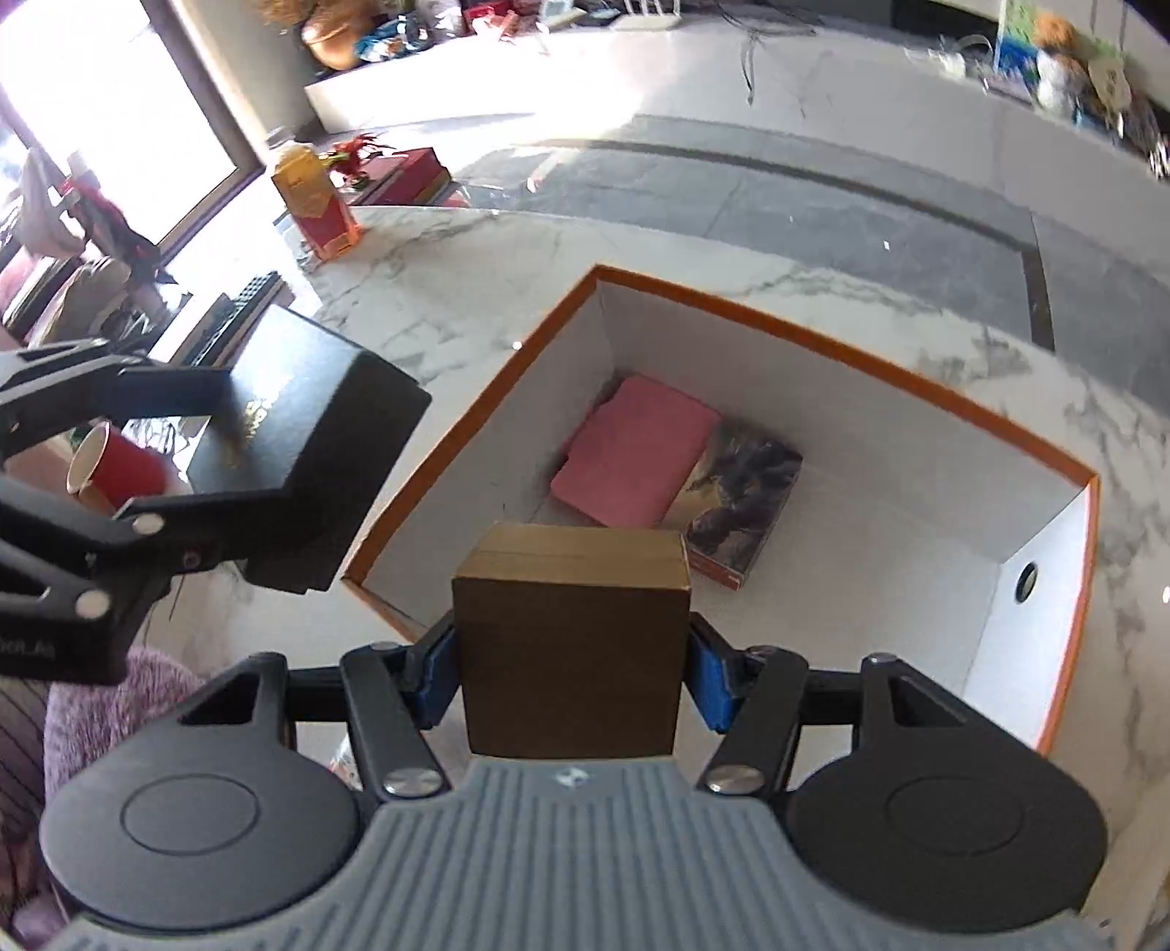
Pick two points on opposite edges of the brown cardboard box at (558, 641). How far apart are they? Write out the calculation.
Actual size: about 4.6 cm
Edges: (458, 639), (686, 644)
Size in the image = sqrt((686 - 458)^2 + (644 - 639)^2) = 228 px
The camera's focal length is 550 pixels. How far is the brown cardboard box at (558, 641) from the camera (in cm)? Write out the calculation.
Distance = focal length * actual size / size in the image = 550 * 4.6 / 228 = 11.1 cm
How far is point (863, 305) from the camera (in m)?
0.389
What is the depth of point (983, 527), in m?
0.245
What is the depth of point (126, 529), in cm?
8.7
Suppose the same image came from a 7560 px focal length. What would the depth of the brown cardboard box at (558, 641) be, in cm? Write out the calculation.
Distance = focal length * actual size / size in the image = 7560 * 4.6 / 228 = 152.5 cm
